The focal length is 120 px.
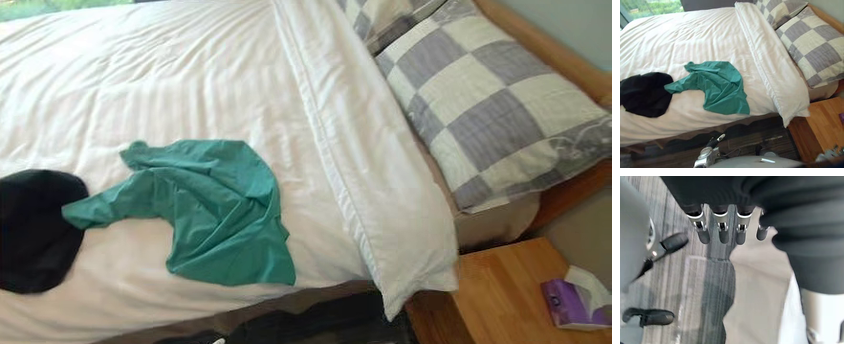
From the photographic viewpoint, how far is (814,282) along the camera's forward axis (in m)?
0.07

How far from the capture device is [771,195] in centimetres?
5.4

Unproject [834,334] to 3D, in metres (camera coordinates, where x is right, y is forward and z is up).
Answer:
(0.069, 0.082, -0.050)

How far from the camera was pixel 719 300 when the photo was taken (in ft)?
2.21

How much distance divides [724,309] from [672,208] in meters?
0.57

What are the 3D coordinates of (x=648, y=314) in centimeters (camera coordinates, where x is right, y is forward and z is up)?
(-36.5, 53.7, -24.0)

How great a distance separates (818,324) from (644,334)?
2.356ft

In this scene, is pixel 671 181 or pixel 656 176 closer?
pixel 671 181

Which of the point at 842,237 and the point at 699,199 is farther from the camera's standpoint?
the point at 699,199

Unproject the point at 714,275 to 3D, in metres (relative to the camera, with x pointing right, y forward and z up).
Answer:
(-0.094, 0.656, -0.081)

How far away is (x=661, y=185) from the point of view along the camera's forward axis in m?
0.54

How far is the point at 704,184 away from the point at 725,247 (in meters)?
0.60

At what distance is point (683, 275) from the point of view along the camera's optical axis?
23.64 inches

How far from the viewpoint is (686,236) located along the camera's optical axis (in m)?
0.56

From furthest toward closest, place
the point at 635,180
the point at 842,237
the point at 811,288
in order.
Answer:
the point at 635,180 > the point at 811,288 > the point at 842,237

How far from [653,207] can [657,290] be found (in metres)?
0.37

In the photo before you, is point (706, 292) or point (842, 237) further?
point (706, 292)

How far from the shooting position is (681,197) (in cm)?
8.2

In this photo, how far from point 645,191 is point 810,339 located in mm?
688

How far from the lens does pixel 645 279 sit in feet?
1.79

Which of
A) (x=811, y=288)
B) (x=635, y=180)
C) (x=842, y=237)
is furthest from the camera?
(x=635, y=180)

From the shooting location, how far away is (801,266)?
0.224 feet

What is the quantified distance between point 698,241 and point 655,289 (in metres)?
0.30
